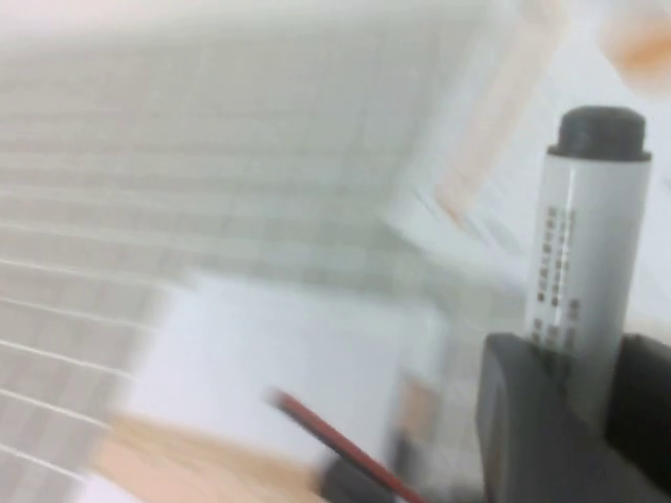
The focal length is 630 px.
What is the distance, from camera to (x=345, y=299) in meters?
0.456

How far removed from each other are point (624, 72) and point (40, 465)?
1.693 ft

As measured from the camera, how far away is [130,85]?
735 mm

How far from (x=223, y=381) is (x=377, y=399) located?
12.1 centimetres

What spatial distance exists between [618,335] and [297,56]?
0.574m

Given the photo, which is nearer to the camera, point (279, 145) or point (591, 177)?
point (591, 177)

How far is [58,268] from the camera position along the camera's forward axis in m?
0.610

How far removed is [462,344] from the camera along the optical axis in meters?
0.400

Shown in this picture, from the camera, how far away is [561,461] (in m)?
0.073

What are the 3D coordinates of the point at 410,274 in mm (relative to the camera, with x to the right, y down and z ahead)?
(59, 11, 444)

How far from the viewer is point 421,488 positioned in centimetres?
36.3

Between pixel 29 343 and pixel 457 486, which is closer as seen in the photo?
pixel 457 486

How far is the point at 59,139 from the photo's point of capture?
0.737m

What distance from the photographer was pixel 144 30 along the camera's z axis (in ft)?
2.482

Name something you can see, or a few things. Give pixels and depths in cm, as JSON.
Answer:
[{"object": "pen", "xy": [582, 241], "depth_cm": 10.3}]

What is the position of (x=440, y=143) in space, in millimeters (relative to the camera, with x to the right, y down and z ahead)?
(89, -90, 494)

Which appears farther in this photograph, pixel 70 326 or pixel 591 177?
pixel 70 326

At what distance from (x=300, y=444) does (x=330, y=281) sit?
121mm
